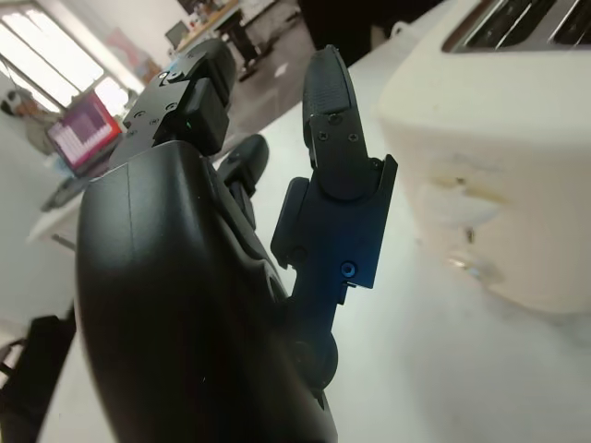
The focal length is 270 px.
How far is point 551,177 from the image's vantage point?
0.098m

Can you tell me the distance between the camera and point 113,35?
2.772 meters

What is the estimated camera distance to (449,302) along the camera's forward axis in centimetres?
22.2

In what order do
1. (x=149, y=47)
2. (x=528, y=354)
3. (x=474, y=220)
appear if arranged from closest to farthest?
(x=474, y=220), (x=528, y=354), (x=149, y=47)

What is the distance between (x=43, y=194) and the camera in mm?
1904

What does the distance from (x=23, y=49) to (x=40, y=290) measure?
2306mm

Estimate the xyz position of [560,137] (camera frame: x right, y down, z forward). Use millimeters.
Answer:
(89, -25, 88)

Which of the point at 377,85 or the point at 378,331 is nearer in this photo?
the point at 378,331

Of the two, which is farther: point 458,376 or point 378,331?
point 378,331

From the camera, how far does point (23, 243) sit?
168.3 centimetres

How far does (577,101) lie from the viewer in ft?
0.288

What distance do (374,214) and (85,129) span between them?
4.848 feet

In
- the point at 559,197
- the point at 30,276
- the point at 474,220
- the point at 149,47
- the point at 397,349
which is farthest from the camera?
the point at 149,47

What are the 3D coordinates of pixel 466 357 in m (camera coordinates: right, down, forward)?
(0.129, 0.103, 0.196)

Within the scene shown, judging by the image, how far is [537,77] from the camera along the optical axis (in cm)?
10.0

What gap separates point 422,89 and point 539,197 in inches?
2.71

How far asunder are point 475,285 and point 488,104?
0.541 ft

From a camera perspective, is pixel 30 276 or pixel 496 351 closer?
pixel 496 351

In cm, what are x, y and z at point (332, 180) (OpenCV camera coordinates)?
(1.3, -1.0, 7.8)

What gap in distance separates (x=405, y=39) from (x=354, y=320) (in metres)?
0.467

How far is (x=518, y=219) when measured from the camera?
12.5 cm

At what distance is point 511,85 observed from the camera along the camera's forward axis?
10.5 centimetres

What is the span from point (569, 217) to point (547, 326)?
121mm
